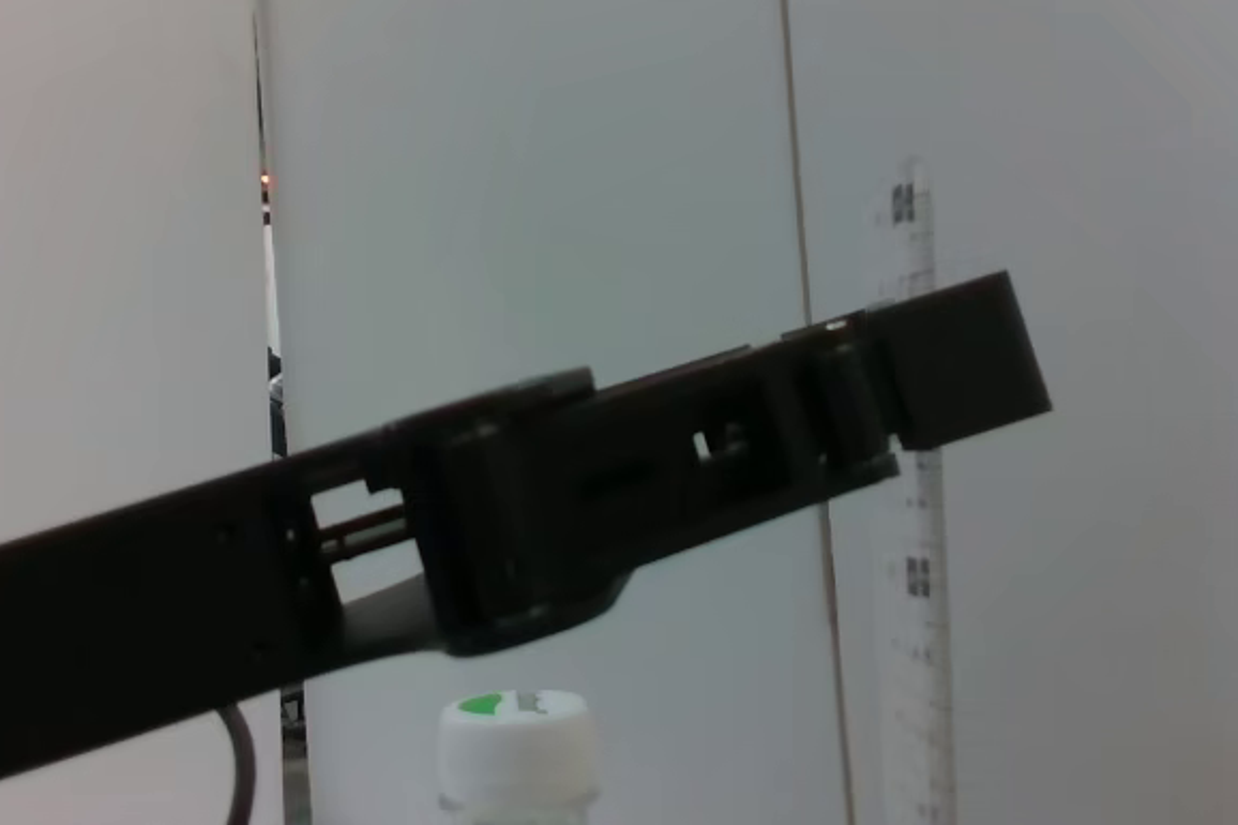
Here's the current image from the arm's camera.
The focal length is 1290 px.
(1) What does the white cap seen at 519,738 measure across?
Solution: around 3.1 cm
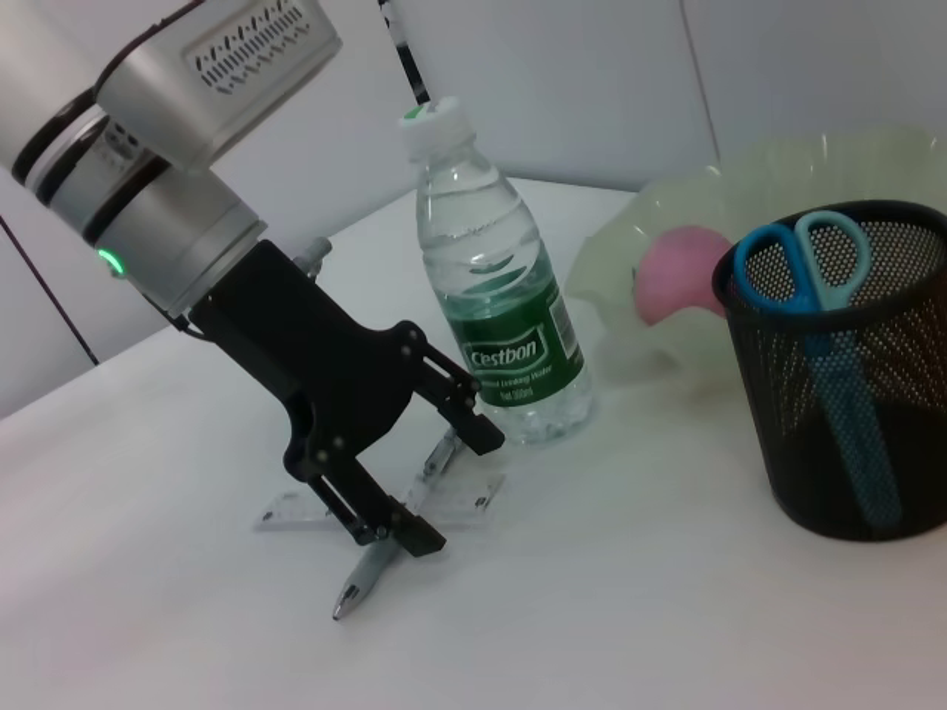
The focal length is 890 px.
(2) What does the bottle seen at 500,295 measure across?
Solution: around 5.8 cm
